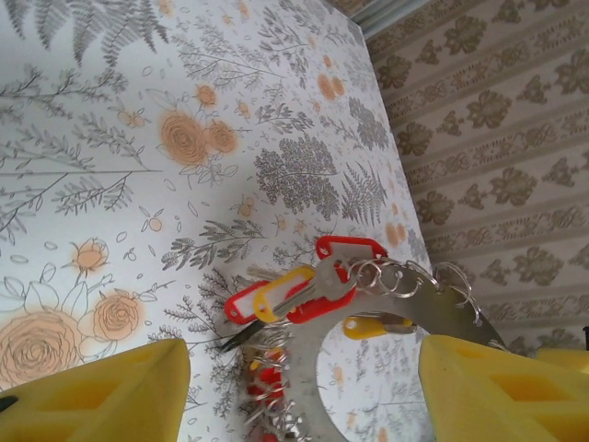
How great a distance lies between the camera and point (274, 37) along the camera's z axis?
431mm

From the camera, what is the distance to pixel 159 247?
0.245 m

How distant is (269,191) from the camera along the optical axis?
1.150ft

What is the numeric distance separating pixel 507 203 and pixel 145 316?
613mm

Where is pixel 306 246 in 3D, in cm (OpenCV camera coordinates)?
(1.0, 2.6, 37.6)

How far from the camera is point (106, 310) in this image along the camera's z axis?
0.208 metres

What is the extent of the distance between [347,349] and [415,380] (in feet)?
0.569

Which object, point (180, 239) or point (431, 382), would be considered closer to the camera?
point (431, 382)

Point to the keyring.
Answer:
(442, 318)

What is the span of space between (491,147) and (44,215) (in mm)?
657

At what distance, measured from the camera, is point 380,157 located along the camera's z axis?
599 millimetres

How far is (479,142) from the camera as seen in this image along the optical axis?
63.7cm

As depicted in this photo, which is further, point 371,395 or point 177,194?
point 371,395

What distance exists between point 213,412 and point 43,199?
17.2 centimetres

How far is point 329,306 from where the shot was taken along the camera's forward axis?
0.656ft

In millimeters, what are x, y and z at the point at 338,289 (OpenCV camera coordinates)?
(22, 38, 198)

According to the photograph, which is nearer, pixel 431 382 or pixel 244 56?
pixel 431 382

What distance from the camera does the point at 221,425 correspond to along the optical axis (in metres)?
0.247
